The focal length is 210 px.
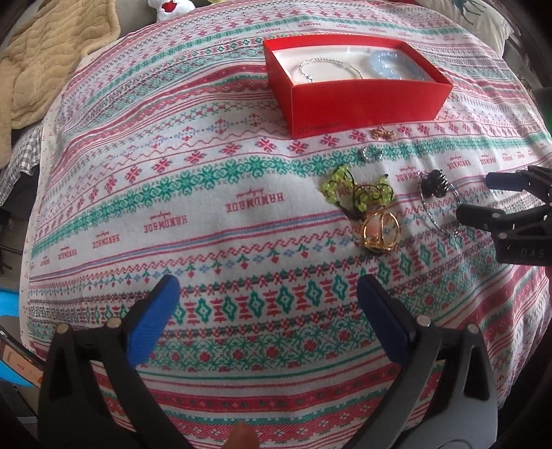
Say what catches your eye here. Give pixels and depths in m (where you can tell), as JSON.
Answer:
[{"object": "small gold earring", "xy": [381, 133], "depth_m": 0.166}, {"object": "small silver ring", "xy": [371, 154]}, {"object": "gold wire ring", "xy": [380, 231]}, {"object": "patterned tablecloth", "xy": [242, 214], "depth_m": 0.143}, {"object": "beige blanket", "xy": [52, 52]}]

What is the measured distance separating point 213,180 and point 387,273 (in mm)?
139

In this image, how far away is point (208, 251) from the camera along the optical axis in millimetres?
140

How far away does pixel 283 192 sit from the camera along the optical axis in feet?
0.476

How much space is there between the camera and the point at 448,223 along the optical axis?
0.128 metres

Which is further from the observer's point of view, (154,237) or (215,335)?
(154,237)

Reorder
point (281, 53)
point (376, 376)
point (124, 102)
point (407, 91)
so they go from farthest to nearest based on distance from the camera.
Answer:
1. point (124, 102)
2. point (281, 53)
3. point (407, 91)
4. point (376, 376)

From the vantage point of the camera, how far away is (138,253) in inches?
5.64

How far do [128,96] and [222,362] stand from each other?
0.331 m

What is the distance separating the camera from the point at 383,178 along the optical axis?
0.489ft

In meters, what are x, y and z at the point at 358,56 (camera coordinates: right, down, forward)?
(0.097, -0.171, 0.161)

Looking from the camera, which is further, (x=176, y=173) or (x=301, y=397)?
(x=176, y=173)

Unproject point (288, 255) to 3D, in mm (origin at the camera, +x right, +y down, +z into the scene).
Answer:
(13, 24, 131)

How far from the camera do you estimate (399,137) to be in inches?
6.42

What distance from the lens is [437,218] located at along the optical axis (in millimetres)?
131

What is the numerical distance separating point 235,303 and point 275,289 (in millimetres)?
26

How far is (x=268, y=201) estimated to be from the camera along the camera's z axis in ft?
0.471

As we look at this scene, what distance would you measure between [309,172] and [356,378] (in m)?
0.150
